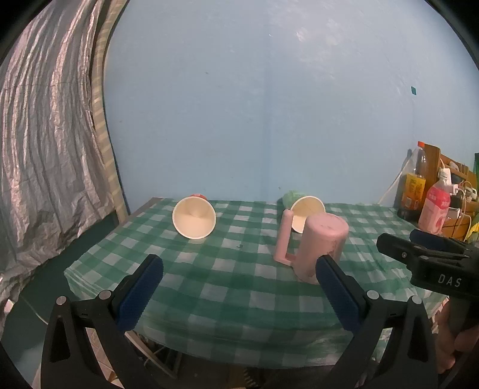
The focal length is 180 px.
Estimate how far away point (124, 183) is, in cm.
57.5
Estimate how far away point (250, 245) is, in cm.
35.0
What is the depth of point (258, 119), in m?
0.469
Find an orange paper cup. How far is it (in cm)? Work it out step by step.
Location: (195, 218)
Edges: (189, 196), (198, 239)
Span in the image = √((198 - 189)² + (239 - 196)²) = 44 px
Real span ≈ 9.0 cm
Distance = focal length × real span / span in the image = 180 × 9.0 / 44 = 36.8 cm
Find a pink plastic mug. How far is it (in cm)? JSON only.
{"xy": [323, 245], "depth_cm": 22.4}
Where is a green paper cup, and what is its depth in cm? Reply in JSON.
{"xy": [304, 209], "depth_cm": 42.2}
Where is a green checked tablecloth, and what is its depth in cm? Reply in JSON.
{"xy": [227, 278], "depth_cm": 26.6}
